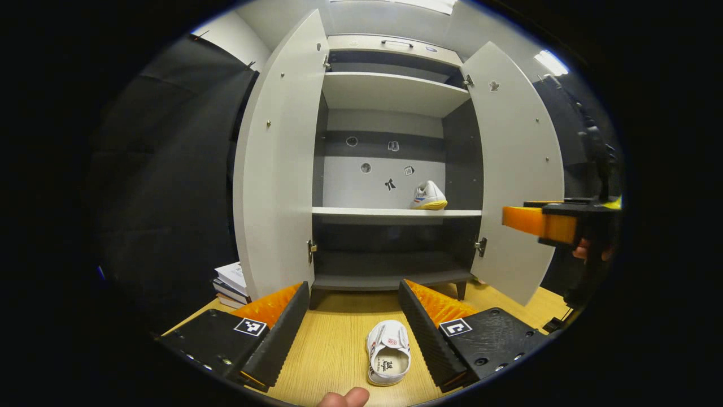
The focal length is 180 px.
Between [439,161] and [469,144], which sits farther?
[439,161]

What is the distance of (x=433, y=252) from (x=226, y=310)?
0.769 meters

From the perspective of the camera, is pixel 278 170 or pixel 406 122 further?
pixel 406 122

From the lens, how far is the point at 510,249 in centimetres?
29.8

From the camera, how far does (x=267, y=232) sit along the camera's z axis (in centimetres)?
20.6

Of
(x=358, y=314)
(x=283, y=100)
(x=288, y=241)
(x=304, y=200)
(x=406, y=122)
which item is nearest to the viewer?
(x=283, y=100)

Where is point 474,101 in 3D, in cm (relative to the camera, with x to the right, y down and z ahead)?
(35.9, -37.3, 38.6)

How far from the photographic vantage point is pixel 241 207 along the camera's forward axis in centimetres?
15.4

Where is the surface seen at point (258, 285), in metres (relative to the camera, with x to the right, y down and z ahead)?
(-0.118, 0.104, 0.167)

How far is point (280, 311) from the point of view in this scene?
9.3cm

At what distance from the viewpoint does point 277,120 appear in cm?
20.5

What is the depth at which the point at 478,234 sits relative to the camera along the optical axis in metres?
0.434

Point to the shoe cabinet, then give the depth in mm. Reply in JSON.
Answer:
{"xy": [395, 212], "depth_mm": 410}

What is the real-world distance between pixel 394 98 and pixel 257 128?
21.44 inches

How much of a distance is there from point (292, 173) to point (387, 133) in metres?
0.482

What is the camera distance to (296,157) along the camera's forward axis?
305mm

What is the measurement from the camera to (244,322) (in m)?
0.062

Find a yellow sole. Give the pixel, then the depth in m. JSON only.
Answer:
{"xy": [434, 206], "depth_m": 0.404}

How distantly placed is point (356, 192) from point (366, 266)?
304 mm
